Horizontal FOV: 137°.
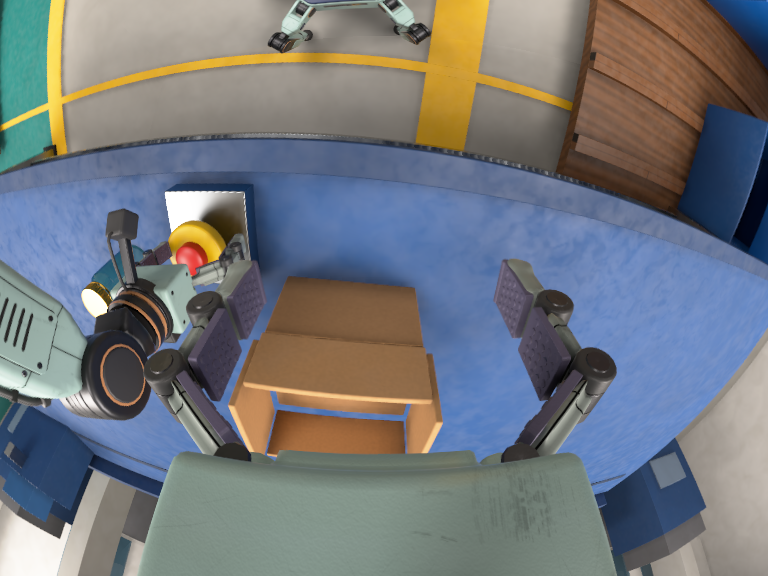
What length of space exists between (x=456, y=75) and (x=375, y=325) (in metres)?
1.087

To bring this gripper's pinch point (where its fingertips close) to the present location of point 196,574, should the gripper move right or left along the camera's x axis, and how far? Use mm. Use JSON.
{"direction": "left", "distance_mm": 26}

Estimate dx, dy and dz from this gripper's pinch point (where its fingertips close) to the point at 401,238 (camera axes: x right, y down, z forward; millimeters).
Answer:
(27, -66, 310)

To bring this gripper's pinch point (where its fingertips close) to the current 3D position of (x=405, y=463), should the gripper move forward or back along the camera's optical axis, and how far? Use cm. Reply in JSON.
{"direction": "back", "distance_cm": 8.8}

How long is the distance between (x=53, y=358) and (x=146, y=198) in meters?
0.372

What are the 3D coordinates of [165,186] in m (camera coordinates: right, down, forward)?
(-0.329, -0.153, 0.390)

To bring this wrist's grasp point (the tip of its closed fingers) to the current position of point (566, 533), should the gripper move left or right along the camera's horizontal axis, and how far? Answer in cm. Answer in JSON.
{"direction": "right", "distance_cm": 3.0}

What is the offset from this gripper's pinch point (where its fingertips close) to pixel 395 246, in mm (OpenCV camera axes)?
(18, -56, 317)

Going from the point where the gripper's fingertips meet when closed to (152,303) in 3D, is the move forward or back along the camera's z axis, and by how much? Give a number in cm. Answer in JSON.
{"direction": "forward", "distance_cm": 9.2}

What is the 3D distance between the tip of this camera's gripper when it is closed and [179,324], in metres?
0.227

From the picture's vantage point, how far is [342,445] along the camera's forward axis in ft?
1.391

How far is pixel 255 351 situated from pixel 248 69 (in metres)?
1.205

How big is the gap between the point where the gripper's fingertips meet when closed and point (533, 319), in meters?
0.067

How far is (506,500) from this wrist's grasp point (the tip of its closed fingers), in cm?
10.9

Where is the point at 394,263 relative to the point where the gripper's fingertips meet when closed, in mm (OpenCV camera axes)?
(17, -32, 333)

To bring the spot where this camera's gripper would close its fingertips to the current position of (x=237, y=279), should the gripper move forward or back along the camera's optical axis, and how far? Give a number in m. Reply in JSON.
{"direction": "back", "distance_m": 0.021}

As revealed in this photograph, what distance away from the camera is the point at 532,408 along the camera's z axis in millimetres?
713

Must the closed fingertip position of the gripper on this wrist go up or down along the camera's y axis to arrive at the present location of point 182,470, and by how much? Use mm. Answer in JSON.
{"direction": "down", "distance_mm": 36}

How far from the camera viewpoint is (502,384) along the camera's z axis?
647 millimetres

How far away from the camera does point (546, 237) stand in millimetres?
446
